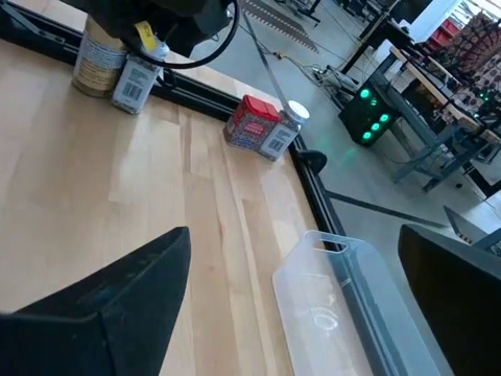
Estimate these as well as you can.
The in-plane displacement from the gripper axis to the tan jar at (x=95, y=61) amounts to 22.6 centimetres left and 5.8 centimetres up.
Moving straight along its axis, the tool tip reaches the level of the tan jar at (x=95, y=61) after 37.9 centimetres.
